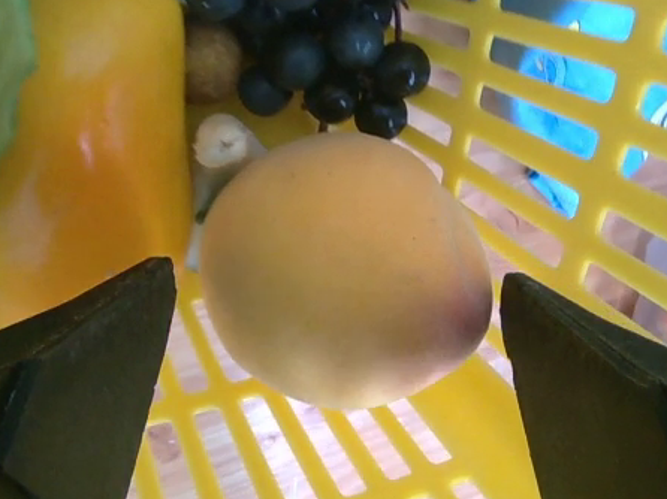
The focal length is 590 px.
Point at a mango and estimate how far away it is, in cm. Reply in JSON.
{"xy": [346, 274], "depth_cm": 13.3}
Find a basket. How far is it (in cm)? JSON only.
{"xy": [444, 492], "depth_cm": 16.6}
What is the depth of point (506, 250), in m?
0.173
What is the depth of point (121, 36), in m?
0.138
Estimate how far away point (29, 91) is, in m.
0.129
